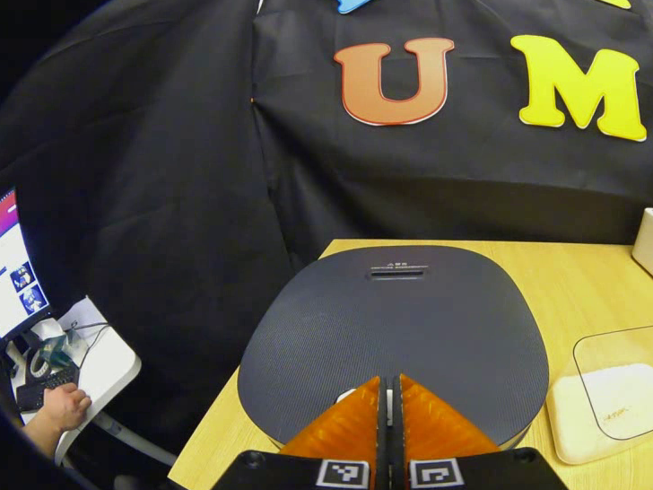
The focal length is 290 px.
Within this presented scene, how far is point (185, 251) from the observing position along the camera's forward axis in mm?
748

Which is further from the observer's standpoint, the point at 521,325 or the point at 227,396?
the point at 227,396

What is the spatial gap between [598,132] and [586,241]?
0.342m

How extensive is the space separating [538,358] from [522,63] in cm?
68.6

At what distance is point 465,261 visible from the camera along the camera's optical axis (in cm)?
22.6

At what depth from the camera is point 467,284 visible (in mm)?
196

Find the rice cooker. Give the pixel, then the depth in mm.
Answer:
(396, 333), 168 mm

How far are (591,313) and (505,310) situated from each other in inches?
14.22

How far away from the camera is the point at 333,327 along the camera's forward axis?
0.185m

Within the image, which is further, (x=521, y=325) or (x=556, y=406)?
(x=556, y=406)

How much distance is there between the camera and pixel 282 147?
799 mm

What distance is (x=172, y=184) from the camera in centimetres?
68.7

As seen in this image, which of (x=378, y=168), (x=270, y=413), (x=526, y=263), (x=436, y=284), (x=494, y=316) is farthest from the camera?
(x=378, y=168)

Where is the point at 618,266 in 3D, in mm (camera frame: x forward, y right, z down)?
(394, 660, 41)

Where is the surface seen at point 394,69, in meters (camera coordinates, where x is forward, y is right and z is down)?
(0.575, 0.135, -0.504)

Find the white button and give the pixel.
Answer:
(342,397)

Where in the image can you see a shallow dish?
(620, 394)

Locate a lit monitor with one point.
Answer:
[1, 275]

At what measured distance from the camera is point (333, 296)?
0.710ft

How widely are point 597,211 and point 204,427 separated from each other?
93.1 centimetres

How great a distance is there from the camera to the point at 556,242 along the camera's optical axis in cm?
56.7
